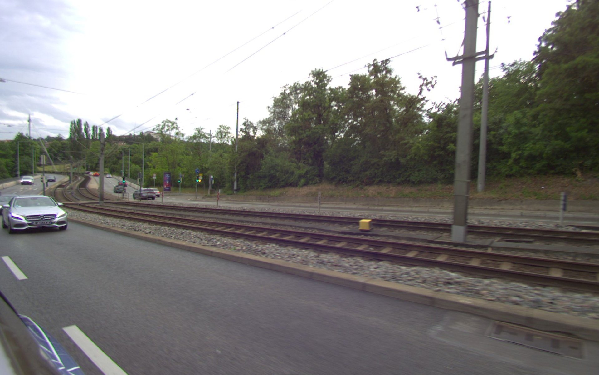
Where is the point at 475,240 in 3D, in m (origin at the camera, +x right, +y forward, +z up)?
(4.75, 8.17, -1.38)

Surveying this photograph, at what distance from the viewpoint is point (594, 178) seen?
16585 millimetres

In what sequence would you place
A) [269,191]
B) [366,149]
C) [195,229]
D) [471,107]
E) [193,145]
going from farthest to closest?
[193,145]
[269,191]
[366,149]
[195,229]
[471,107]

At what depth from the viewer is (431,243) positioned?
8180 millimetres

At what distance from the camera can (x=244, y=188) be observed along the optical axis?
38.8 m

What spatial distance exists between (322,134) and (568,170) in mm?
18016

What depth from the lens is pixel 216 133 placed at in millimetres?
67521

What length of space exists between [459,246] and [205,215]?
14185 mm

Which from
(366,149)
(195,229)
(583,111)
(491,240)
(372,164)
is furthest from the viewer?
(366,149)

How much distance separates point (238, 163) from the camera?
38.0 m

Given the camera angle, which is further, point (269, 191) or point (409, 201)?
point (269, 191)

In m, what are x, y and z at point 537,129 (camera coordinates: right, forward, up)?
(16.12, 20.67, 3.68)

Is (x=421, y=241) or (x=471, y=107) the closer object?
(x=471, y=107)

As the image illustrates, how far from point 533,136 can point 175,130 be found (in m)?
66.0

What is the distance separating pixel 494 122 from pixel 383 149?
324 inches

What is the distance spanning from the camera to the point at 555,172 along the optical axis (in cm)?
1772

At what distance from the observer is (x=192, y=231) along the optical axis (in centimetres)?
1158

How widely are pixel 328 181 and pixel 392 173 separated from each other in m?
8.61

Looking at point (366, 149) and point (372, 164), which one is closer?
point (372, 164)

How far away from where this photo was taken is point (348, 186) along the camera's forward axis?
90.8ft

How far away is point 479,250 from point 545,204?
1287 centimetres

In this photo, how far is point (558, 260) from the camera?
6.29 meters

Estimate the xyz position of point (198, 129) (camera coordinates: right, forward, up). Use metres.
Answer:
(-20.23, 65.18, 11.63)
